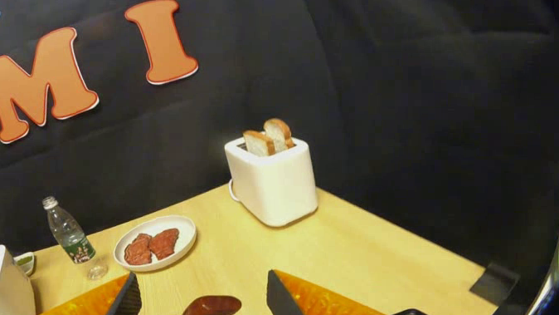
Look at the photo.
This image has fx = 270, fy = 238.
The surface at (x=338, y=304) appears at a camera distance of 0.11 m.
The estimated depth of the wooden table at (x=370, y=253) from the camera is 0.40 m.
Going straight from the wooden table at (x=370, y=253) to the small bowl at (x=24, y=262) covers 0.88 m.
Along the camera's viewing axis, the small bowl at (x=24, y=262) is 0.44 m out.
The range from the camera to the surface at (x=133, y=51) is 0.63 m.
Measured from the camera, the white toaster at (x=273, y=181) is 0.48 m away.
